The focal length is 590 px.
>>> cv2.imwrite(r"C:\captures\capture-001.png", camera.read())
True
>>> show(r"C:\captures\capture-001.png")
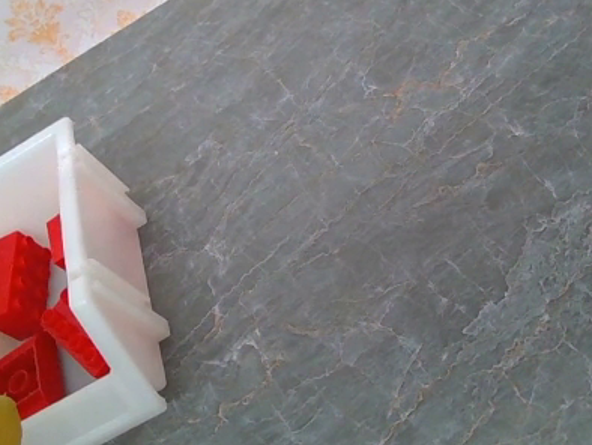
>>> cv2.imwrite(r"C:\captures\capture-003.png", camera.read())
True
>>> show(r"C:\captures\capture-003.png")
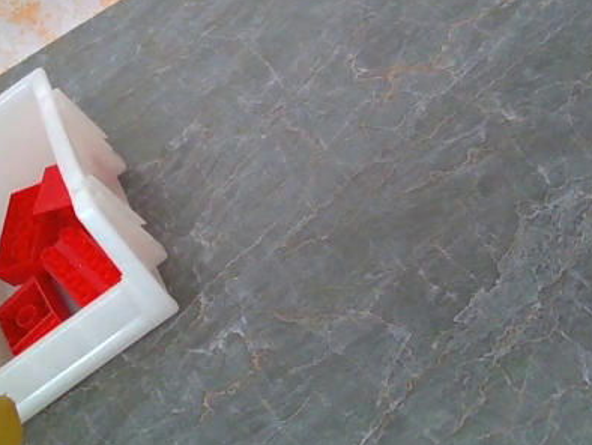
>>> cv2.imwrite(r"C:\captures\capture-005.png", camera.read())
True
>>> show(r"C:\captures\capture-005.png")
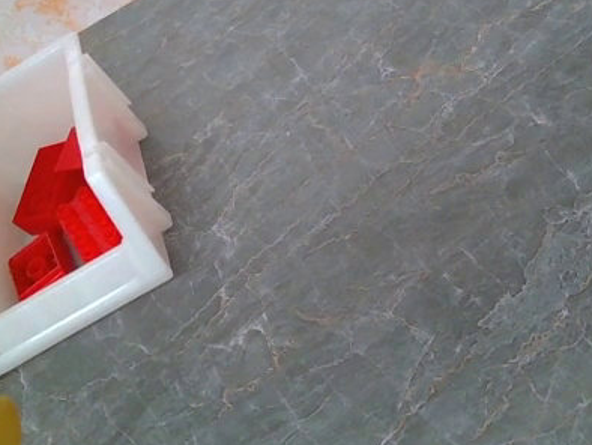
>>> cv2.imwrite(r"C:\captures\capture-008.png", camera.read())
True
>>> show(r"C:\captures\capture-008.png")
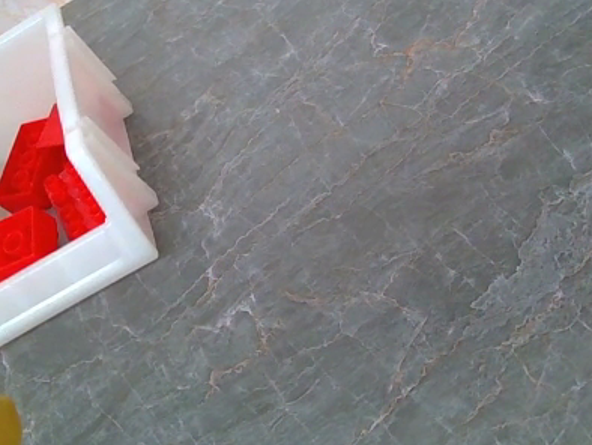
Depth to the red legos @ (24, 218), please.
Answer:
33 cm
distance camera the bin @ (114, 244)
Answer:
30 cm
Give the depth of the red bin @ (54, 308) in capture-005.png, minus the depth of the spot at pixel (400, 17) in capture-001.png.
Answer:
-8 cm
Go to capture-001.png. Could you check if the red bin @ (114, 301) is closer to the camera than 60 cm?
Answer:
Yes
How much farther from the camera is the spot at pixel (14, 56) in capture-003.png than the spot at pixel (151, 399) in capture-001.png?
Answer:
27 cm
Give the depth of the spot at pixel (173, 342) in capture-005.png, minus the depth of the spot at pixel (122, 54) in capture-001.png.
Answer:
-20 cm
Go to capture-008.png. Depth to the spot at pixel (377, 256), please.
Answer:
29 cm
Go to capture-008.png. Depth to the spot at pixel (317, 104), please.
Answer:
35 cm
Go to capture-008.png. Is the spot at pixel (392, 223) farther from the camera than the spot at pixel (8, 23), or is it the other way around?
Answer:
The spot at pixel (8, 23)
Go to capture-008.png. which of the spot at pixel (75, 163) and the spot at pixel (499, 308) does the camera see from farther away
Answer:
The spot at pixel (75, 163)
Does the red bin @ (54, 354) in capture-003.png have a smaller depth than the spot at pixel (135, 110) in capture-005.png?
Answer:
Yes
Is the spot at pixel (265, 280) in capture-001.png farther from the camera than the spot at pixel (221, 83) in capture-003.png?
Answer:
No
